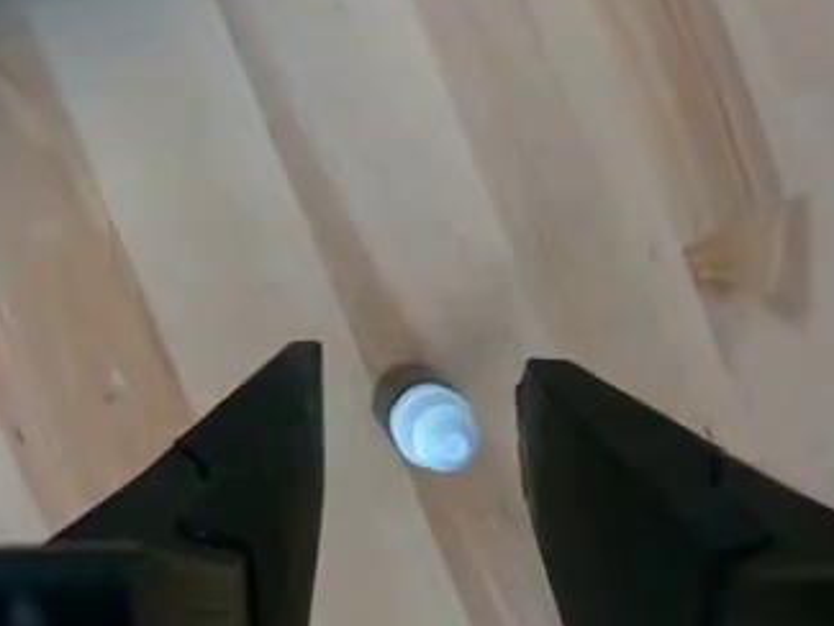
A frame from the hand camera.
Input: In the hand cam, gripper up or down to aim squarely at the small bottle at [427, 414]?
Output: down
Input: How far in front of the end effector tip, along its axis, is the small bottle at [427, 414], in centimetres? Round it.
Output: 5
